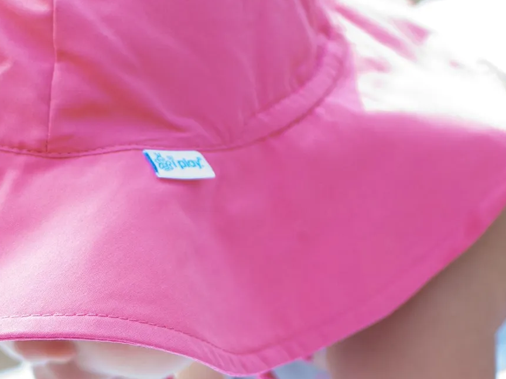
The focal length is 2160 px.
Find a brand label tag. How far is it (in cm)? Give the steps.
Pixel: (178, 165)
Endpoints: (144, 154), (213, 173)
Apparent span = sqrt((213 - 144)**2 + (173 - 154)**2) = 72 px
Actual span ~ 2.4 cm
Depth = focal length * actual span / apparent span = 2160 * 2.4 / 72 = 72.0 cm
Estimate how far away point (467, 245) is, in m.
0.783
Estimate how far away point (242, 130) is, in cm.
75.0
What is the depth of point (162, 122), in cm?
73.1
